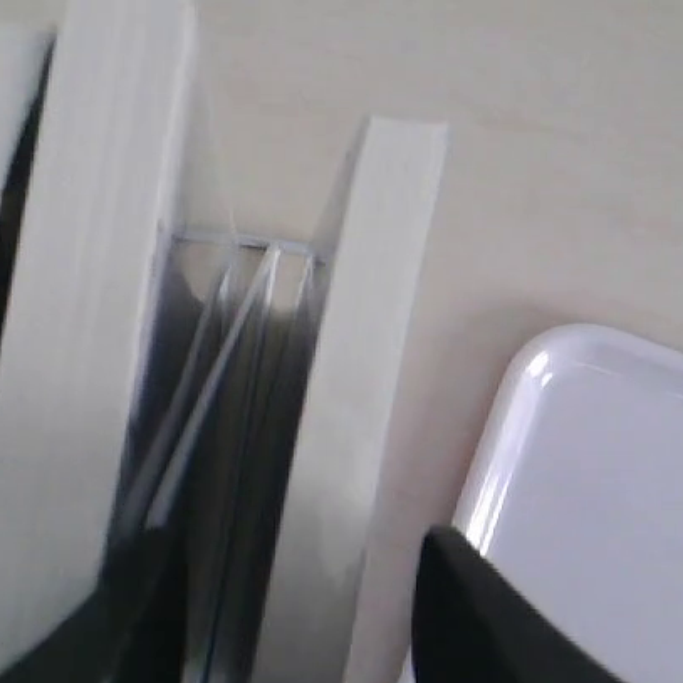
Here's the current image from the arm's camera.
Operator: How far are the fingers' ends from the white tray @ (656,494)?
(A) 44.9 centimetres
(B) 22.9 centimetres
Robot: (B) 22.9 centimetres
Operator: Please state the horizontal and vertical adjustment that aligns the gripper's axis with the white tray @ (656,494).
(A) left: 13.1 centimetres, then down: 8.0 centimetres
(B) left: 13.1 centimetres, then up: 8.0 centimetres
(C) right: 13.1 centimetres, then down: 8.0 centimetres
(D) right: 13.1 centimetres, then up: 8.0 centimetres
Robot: (C) right: 13.1 centimetres, then down: 8.0 centimetres
